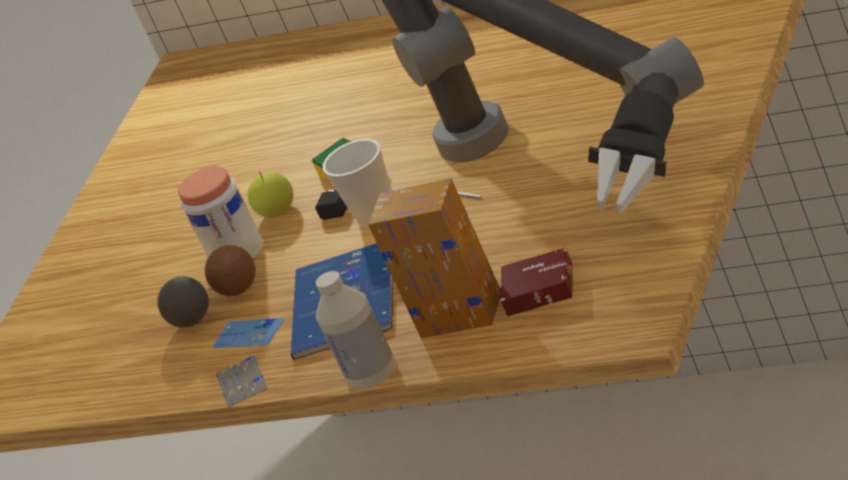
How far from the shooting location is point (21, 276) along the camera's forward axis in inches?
235.16

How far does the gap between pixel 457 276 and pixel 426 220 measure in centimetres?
8.7

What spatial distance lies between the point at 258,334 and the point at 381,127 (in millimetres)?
450

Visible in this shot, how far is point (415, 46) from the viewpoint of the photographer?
13.639 ft

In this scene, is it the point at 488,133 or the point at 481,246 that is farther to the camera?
the point at 488,133

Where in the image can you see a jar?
[218,211]

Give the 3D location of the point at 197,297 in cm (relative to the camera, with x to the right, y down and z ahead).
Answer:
(-29.1, 7.4, 412.3)

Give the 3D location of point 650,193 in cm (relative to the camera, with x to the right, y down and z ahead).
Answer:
(28.3, -5.8, 401.0)

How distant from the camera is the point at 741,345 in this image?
4.866 meters

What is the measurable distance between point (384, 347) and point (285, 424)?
138.1 centimetres

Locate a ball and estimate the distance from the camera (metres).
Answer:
(183, 301), 4.116 metres

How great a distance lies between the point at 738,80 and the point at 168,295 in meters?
0.786

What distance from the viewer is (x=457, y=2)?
412.6 cm

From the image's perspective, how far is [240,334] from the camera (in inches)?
161.25

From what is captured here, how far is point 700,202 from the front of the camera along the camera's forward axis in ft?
12.962

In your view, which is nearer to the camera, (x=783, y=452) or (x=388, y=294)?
(x=388, y=294)

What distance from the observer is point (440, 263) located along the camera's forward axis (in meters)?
3.857

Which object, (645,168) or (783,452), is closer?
(645,168)

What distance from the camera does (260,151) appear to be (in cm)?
447.4
